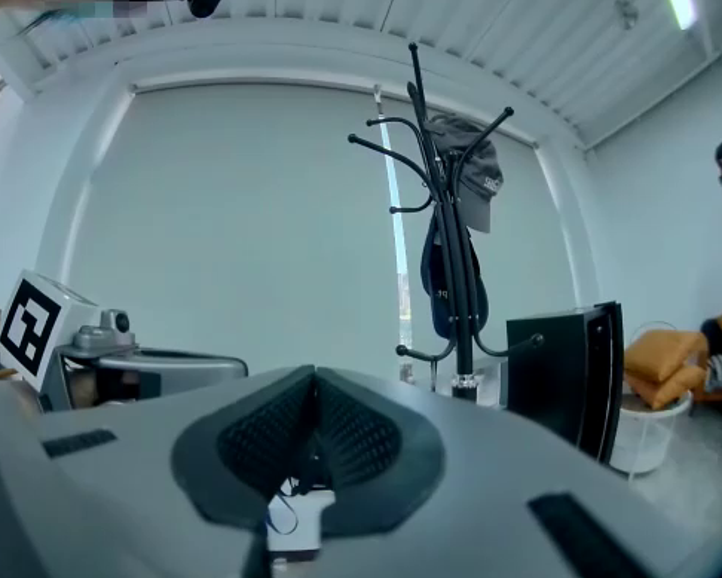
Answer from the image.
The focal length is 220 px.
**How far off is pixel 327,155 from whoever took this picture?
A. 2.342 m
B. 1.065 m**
B. 1.065 m

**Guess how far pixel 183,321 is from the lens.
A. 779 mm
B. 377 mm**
A. 779 mm

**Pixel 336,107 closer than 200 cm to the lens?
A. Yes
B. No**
A. Yes

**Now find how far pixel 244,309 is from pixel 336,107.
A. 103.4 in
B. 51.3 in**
B. 51.3 in

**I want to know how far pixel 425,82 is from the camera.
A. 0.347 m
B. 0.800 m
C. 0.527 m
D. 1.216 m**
D. 1.216 m

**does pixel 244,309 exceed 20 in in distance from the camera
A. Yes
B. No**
A. Yes

